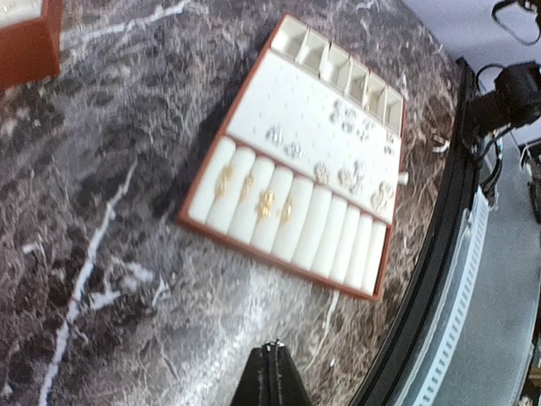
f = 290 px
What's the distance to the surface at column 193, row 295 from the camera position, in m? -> It's 0.169 m away.
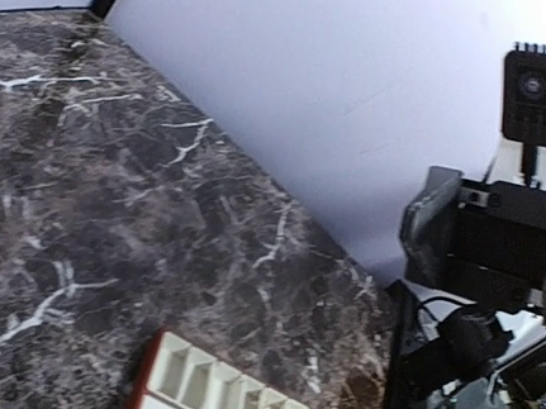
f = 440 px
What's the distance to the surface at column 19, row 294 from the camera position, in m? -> It's 0.269 m away.
